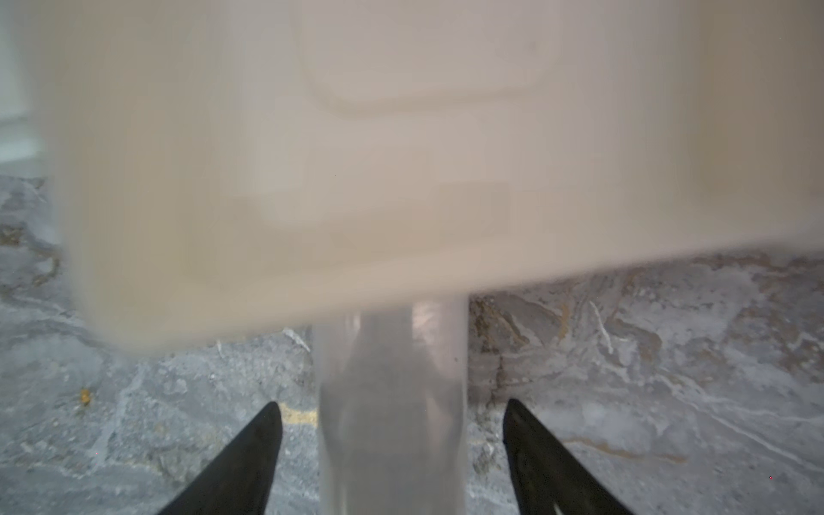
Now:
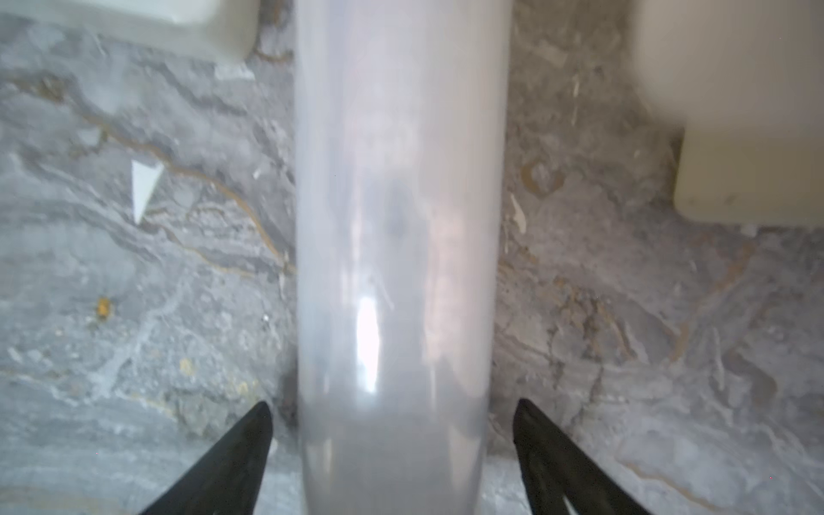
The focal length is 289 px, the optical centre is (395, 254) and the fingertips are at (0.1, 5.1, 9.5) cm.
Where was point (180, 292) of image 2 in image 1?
[141, 371]
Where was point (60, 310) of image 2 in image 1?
[53, 405]
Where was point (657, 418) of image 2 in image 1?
[560, 389]
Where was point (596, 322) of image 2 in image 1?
[486, 319]
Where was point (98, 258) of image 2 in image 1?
[73, 358]
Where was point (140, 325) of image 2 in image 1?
[116, 404]
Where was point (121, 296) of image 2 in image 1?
[96, 384]
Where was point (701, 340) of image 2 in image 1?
[581, 315]
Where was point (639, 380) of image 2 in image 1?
[537, 361]
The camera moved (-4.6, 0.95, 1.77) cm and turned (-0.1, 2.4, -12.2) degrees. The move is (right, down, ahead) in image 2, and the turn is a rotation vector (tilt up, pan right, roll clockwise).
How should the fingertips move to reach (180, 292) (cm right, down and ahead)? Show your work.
In image 1: (141, 371)
Lens distortion: small
Corrected for the turn = (141, 371) rotated by (0.1, -2.4, 12.2) degrees = (99, 315)
Shift in x = 99 - 180 = -81 px
Pixels from centre = 99 - 395 = -296 px
Depth = (focal length * move right - pixels from centre * move ahead) / shift = (289 * (-4.6) - (-296) * 1.77) / (-81) = (-1329.4 - (-523.92)) / (-81) = -805.48 / (-81) = 9.9 cm
Right of the camera = (x - centre x) * depth / focal length = (180 - 395) * 9.9 / 289 = -7.4 cm
Down from the camera = (y - centre y) * depth / focal length = (292 - 254) * 9.9 / 289 = 1.3 cm
From the fingertips = (right, down, depth) - fingertips = (-7.4, 1.3, 9.9) - (0.1, 5.1, 9.5) = (-7.5, -3.8, 0.4) cm
Between the fingers? no
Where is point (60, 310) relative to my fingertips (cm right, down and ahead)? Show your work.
In image 1: (53, 405)
Lens distortion: small
Corrected for the turn = (53, 405) rotated by (0.1, -2.4, 12.2) degrees = (-3, 332)
Shift in x = -3 - 60 = -63 px
Pixels from centre = -3 - 395 = -398 px
Depth = (focal length * move right - pixels from centre * move ahead) / shift = (289 * (-4.6) - (-398) * 1.77) / (-63) = (-1329.4 - (-704.46)) / (-63) = -624.94 / (-63) = 9.9 cm
Right of the camera = (x - centre x) * depth / focal length = (60 - 395) * 9.9 / 289 = -11.5 cm
Down from the camera = (y - centre y) * depth / focal length = (310 - 254) * 9.9 / 289 = 1.9 cm
From the fingertips = (right, down, depth) - fingertips = (-11.5, 1.9, 9.9) - (0.1, 5.1, 9.5) = (-11.6, -3.2, 0.4) cm
Between the fingers? no
